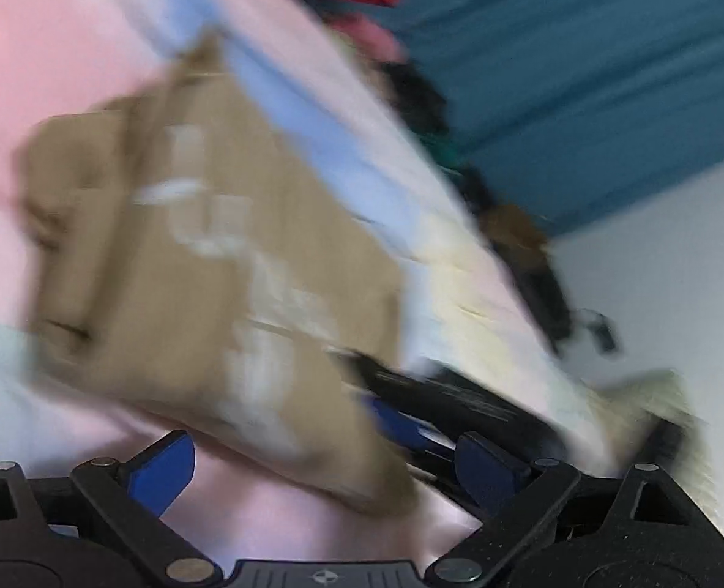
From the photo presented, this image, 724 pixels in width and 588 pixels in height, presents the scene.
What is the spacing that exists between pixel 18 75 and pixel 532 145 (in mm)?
2047

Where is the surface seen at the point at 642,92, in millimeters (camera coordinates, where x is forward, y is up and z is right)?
(1651, 915, 1267)

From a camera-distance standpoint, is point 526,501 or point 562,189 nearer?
point 526,501

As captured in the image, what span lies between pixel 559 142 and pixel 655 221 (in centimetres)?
63.7

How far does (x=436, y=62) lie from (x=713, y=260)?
1461 millimetres

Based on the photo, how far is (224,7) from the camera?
0.403 m

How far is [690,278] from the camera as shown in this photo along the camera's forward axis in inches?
65.14

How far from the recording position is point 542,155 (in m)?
1.938

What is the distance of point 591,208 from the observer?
2.135 meters

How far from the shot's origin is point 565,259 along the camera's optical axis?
84.82 inches

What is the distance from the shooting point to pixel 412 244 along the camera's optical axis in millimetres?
581

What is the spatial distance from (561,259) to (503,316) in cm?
152.5

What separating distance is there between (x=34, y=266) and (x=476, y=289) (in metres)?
0.698

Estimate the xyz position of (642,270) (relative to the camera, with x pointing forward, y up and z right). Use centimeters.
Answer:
(184.3, 12.7, 128.8)

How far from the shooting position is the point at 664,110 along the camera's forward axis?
1697mm

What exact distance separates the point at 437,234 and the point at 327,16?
1.144 m

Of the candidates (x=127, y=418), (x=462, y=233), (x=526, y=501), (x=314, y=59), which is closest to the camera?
(x=526, y=501)

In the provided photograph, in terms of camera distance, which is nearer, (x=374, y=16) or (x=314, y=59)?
(x=314, y=59)

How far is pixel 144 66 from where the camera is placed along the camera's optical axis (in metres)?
0.259

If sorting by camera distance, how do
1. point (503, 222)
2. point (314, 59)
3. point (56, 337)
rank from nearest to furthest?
point (56, 337), point (314, 59), point (503, 222)

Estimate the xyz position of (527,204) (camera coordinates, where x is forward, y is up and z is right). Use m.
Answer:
(2.127, 0.441, 0.805)

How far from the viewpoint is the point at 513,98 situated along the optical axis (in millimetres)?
1737

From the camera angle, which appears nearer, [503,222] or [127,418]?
[127,418]
